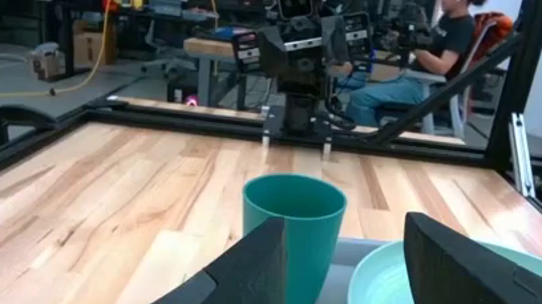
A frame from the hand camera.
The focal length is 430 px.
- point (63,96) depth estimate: 379.0 centimetres
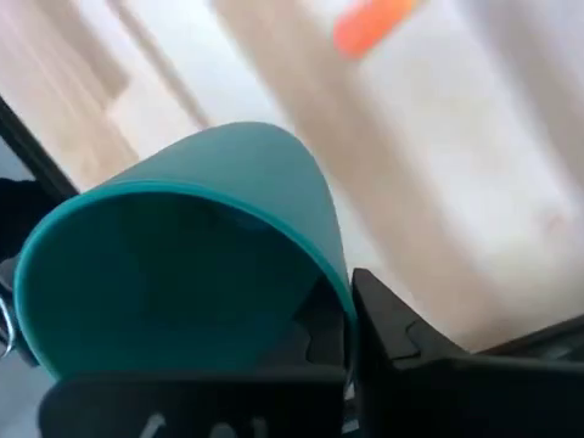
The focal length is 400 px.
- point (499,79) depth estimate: 17.1 centimetres
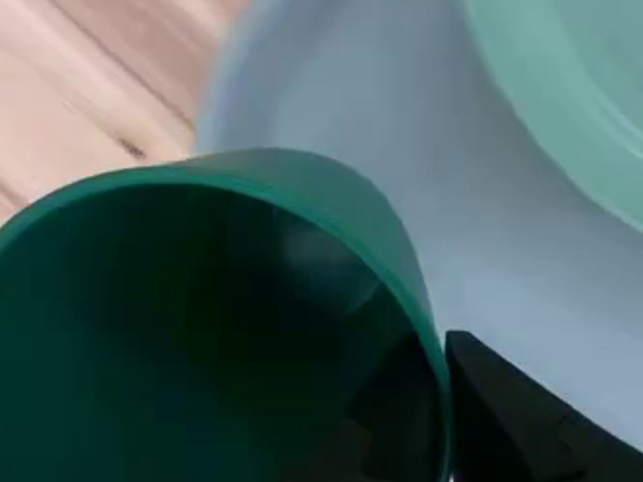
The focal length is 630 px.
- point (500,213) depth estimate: 22.5 centimetres
